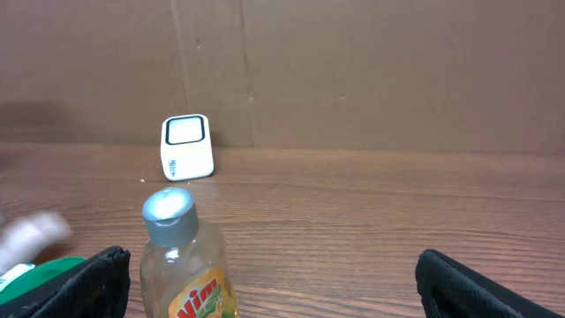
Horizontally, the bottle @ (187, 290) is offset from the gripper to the left.
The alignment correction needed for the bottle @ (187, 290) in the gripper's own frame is 5.9 centimeters to the left and 8.1 centimeters down.
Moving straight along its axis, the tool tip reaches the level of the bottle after 5.8 centimeters.
